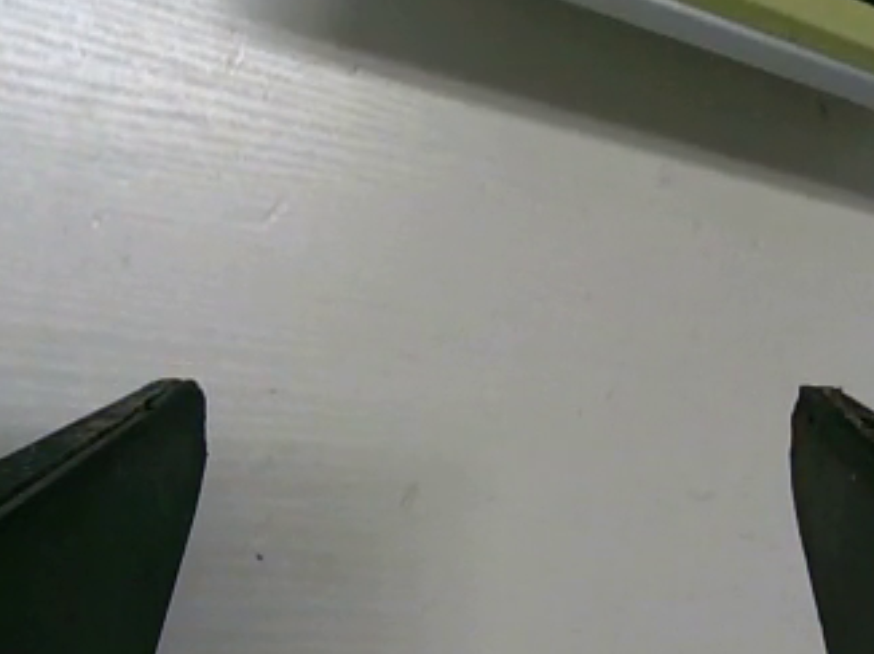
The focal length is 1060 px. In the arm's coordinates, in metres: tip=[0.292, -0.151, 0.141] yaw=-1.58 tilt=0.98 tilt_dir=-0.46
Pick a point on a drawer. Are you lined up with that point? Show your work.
Drawer: at (765, 38)
Where the gripper would land if it went straight down: (223, 339)
Gap right in the picture ≈ 0.102 m
Gap up in the picture ≈ 0.071 m
Picture right, in the arm's axes = (cos(yaw), sin(yaw)) = (cos(-1.58), sin(-1.58)) = (-0.009, -1.000)
Picture up, in the arm's axes = (-sin(yaw), cos(yaw)) = (1.000, -0.009)
Move = gap right × picture right + gap up × picture up = 0.102 × (-0.009, -1.000) + 0.071 × (1.000, -0.009) = (0.070, -0.103) m
Target = tip + move = (0.292, -0.151) + (0.070, -0.103) = (0.362, -0.254) m
Distance to move = √(0.070² + (-0.103)²) = 0.125 m
Lined up (within 0.02 m)? 0.125 ≥ 0.02, so no
